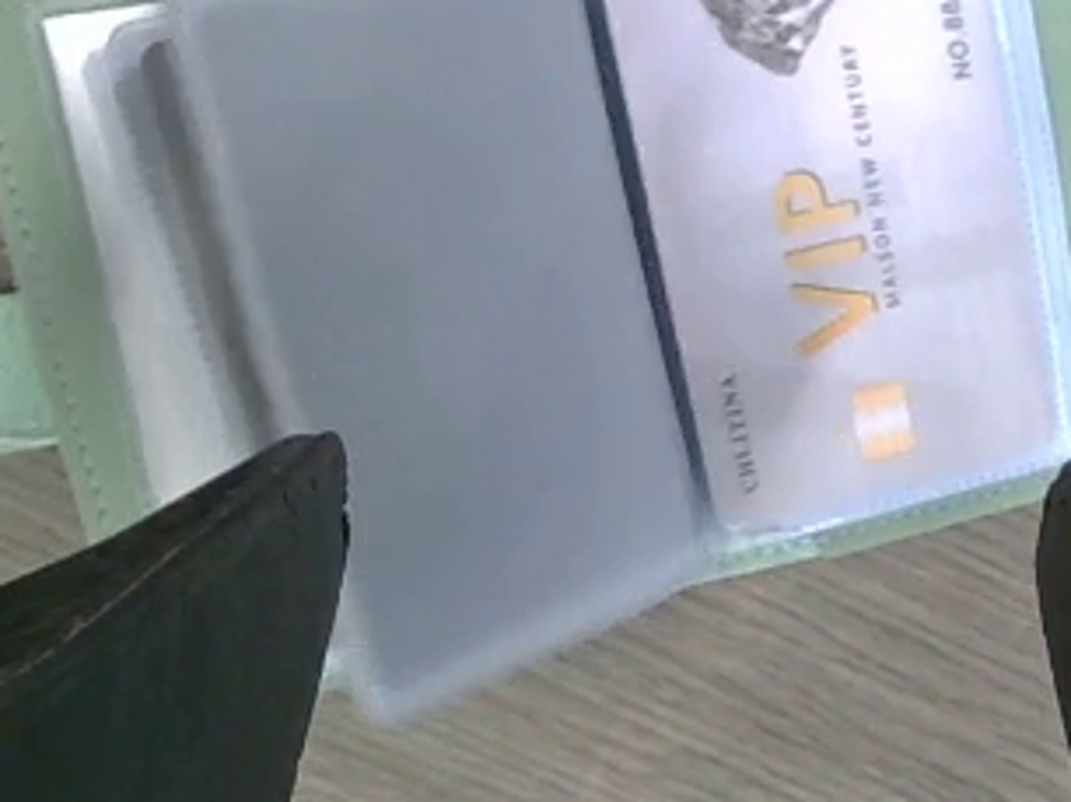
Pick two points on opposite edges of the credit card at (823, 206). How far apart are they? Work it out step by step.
Real span ≈ 5.8 cm
Endpoints: (651, 243), (1024, 165)
Apparent span = √((1024 − 651)² + (243 − 165)²) = 381 px
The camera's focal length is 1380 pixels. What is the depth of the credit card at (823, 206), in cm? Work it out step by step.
Distance from the camera = focal length × real span / apparent span = 1380 × 5.8 / 381 = 21.0 cm
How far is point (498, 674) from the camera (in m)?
0.208
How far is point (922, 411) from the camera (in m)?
0.212
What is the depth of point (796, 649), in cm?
21.7
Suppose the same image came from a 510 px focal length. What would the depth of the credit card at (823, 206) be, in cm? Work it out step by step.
Distance from the camera = focal length × real span / apparent span = 510 × 5.8 / 381 = 7.8 cm
